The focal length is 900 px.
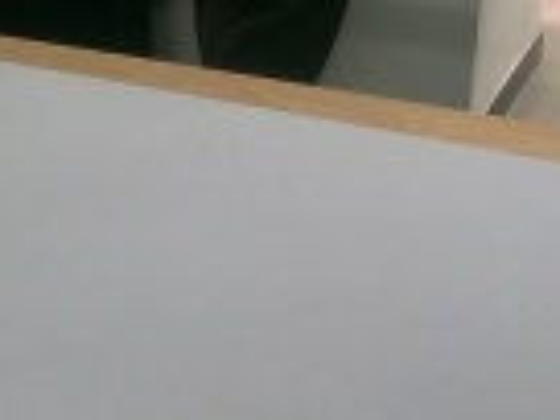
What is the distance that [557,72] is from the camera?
2.48 m

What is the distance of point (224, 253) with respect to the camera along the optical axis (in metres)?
0.40

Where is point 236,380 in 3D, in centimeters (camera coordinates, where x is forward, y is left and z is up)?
(32.2, 1.6, -6.2)

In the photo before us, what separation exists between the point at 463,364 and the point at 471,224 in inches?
4.22

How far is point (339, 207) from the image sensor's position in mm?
439

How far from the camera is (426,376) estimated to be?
32.5cm

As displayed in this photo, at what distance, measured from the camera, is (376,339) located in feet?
1.13

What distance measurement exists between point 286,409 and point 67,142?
0.853 feet

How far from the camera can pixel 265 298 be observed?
0.37 meters

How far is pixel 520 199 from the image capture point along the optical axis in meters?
0.44

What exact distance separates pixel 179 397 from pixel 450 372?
0.323 feet

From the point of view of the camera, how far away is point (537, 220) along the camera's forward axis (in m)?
0.43

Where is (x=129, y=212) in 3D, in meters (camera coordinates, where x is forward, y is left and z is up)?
(0.433, 0.074, -0.001)

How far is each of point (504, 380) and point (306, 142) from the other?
218 millimetres

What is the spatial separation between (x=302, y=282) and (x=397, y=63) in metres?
1.60

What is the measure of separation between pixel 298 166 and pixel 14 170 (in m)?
0.15

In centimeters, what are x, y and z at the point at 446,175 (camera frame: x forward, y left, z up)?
(46.8, -8.4, 1.7)

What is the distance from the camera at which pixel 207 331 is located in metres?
0.35
